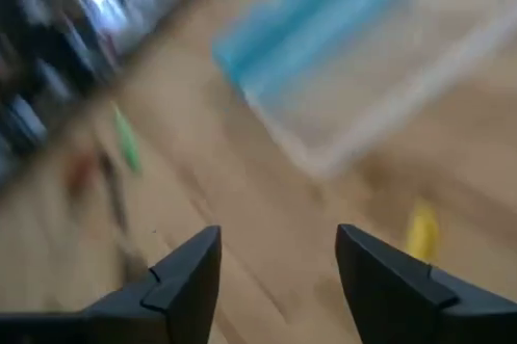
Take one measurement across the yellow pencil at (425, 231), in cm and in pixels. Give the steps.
Real span ≈ 1.8 cm
Edges: (408, 229), (438, 233)
Span in the image = √((438 − 408)² + (233 − 229)²) = 30 px
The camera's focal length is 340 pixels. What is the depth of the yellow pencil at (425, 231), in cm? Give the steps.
Distance = focal length × real span ÷ span in the image = 340 × 1.8 ÷ 30 = 20.4 cm
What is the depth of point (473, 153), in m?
0.222
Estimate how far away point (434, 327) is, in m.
0.061
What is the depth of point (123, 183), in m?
0.412
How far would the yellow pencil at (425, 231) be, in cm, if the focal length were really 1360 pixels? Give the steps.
Distance = focal length × real span ÷ span in the image = 1360 × 1.8 ÷ 30 = 81.6 cm
